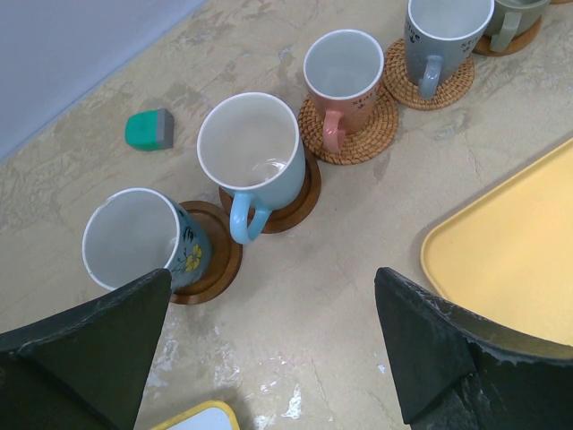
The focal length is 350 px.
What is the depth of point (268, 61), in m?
0.420
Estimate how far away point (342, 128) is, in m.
0.337
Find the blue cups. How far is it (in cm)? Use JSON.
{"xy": [250, 147], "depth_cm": 33.2}
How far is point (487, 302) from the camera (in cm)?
31.2
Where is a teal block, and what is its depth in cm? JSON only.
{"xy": [149, 127], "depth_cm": 39.8}
